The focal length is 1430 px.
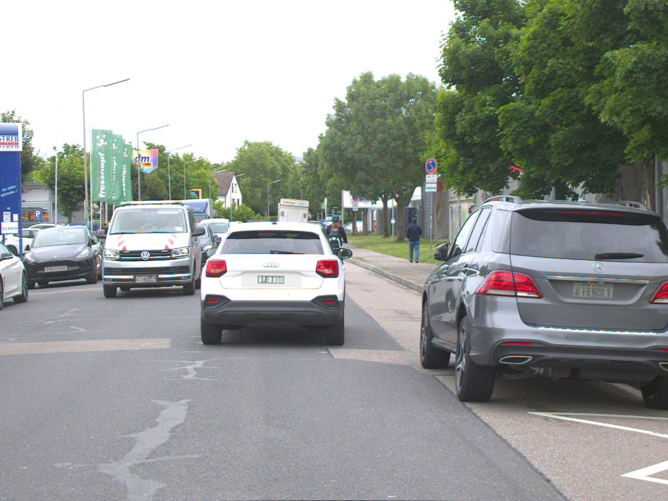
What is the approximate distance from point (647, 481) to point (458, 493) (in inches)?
56.1

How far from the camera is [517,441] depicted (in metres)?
10.2

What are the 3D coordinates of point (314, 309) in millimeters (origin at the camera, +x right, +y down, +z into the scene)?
(-232, 685, 16706)

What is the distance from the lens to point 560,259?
11.5 metres

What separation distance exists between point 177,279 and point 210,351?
12.4 metres

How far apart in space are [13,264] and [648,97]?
12.4 m

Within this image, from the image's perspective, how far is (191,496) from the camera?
25.7ft

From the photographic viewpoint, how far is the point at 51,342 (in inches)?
734

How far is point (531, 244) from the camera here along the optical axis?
1137 centimetres

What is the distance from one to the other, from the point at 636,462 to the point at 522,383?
107 inches

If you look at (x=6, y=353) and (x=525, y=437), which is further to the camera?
(x=6, y=353)

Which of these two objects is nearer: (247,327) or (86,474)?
(86,474)

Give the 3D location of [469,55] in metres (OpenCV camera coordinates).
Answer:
(4.00, -5.71, 42.25)

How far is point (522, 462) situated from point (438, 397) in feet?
11.4

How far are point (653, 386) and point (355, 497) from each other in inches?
178

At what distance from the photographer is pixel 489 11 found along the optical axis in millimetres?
43524

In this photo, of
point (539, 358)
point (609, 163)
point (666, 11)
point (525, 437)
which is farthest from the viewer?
point (609, 163)

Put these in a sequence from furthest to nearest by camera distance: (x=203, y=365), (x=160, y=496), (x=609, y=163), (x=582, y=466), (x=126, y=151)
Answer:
(x=126, y=151), (x=609, y=163), (x=203, y=365), (x=582, y=466), (x=160, y=496)

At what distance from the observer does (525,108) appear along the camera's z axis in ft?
113

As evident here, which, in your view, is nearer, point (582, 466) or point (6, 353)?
point (582, 466)

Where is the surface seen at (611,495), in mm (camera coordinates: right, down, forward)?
(1595, 1397, 8217)

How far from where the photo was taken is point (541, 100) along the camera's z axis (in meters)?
40.5

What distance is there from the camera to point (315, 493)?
7.98m
